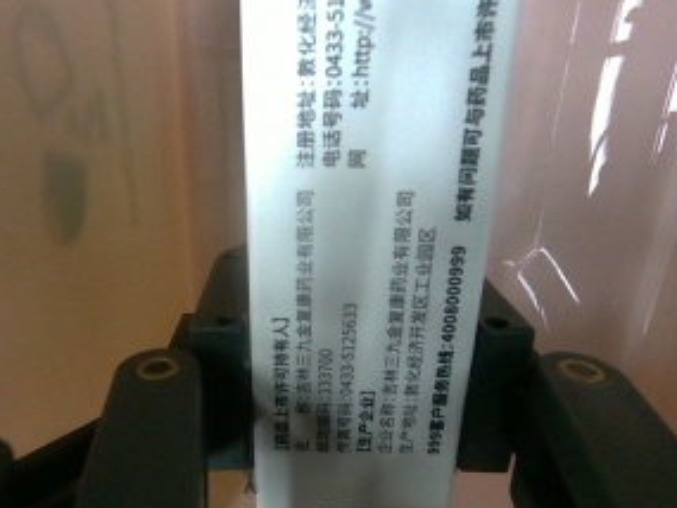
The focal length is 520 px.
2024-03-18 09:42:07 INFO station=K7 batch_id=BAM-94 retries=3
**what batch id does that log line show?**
BAM-94

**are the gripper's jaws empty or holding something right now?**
holding something

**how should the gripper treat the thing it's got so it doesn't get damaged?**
grip it gently, don't crush it

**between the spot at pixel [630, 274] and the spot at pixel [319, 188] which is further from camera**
the spot at pixel [630, 274]

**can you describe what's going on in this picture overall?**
a black gripper is holding a narrow white item with printed chinese text up close to the camera. behind it there's a tan brownish surface on the left and a shiny, pinkish plastic-looking surface on the right.

